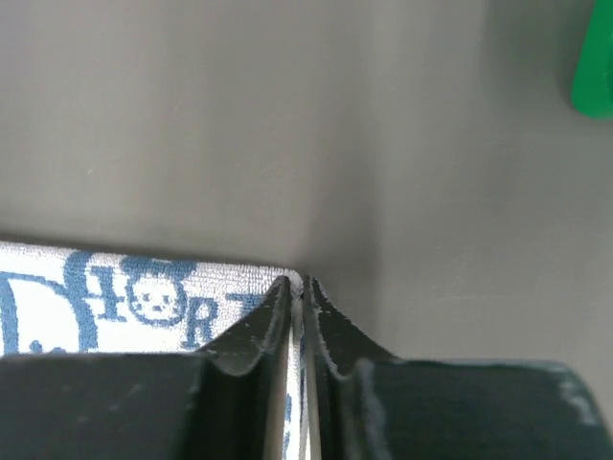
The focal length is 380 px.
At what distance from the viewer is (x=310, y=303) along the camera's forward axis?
0.369ft

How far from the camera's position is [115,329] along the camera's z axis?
16.1 cm

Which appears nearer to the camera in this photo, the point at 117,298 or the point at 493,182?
the point at 493,182

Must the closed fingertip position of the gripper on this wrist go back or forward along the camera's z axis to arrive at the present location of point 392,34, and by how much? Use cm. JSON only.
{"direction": "back", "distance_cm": 1.9}

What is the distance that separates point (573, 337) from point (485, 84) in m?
0.097

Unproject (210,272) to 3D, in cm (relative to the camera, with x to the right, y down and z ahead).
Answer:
(-3.9, 1.6, 15.3)

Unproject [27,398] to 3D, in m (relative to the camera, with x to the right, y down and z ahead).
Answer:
(-0.023, 0.014, 0.031)

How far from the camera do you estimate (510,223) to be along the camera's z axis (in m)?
0.134

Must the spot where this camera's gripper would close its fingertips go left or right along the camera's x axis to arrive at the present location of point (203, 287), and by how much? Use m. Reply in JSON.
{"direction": "left", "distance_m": 0.038}

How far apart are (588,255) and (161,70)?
0.569 feet

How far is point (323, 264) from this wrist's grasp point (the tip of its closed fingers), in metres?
0.013

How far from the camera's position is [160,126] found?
0.151m

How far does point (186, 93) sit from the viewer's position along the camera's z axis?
14.7 centimetres

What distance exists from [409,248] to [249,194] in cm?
6.5

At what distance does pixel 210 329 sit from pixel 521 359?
12.3 centimetres

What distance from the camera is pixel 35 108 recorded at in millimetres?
159

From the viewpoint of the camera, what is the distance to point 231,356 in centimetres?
7.3

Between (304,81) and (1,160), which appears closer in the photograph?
(304,81)

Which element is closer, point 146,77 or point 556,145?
point 556,145

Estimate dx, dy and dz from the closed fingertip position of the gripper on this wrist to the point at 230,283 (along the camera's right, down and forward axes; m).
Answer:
(-0.027, 0.000, 0.003)

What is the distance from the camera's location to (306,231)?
0.147 meters

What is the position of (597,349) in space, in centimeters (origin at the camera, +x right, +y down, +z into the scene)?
(10.7, 4.3, 13.6)

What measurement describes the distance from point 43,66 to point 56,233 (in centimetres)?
7.1

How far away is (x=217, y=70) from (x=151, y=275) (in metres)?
0.086

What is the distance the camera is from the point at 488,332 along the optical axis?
142mm
